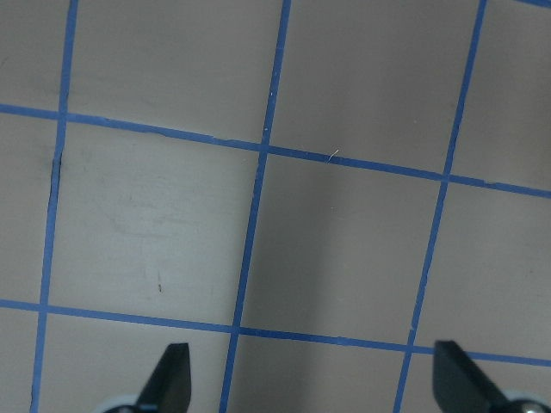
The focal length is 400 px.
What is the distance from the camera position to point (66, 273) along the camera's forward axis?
494 millimetres

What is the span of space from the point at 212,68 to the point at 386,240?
0.311 meters

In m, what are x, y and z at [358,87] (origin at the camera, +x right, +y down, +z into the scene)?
(0.099, -0.149, 0.499)

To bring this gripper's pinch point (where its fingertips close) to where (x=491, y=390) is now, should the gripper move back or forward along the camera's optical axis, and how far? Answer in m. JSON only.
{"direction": "back", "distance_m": 0.049}

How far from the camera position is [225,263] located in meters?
0.512

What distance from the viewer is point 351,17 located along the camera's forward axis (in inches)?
19.18

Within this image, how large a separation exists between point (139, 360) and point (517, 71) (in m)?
0.620

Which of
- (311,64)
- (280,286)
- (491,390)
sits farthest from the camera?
(280,286)

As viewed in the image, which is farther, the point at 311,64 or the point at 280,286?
the point at 280,286

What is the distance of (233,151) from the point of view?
49.5 cm

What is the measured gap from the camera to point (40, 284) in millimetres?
493

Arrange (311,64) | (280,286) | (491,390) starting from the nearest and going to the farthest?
1. (491,390)
2. (311,64)
3. (280,286)

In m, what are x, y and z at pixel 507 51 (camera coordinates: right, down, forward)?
(0.294, -0.200, 0.511)

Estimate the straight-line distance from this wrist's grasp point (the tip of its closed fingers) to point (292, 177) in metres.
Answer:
0.358

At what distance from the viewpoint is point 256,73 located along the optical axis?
0.485m

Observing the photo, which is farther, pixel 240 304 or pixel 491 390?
pixel 240 304

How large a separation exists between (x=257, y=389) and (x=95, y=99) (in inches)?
16.72

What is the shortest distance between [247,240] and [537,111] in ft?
1.375

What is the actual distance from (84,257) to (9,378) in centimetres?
18.6

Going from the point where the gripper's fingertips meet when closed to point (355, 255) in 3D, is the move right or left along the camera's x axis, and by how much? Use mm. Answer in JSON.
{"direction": "right", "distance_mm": 88}

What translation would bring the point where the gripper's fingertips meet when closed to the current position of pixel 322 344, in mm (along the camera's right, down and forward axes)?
(46, 129, 378)

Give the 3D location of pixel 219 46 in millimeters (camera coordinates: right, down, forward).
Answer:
(-71, -192, 477)

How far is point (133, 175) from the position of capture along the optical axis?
0.487 meters

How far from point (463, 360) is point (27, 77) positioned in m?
0.524

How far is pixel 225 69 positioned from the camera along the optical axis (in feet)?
1.579

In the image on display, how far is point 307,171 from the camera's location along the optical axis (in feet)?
1.661

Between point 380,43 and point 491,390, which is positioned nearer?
point 491,390
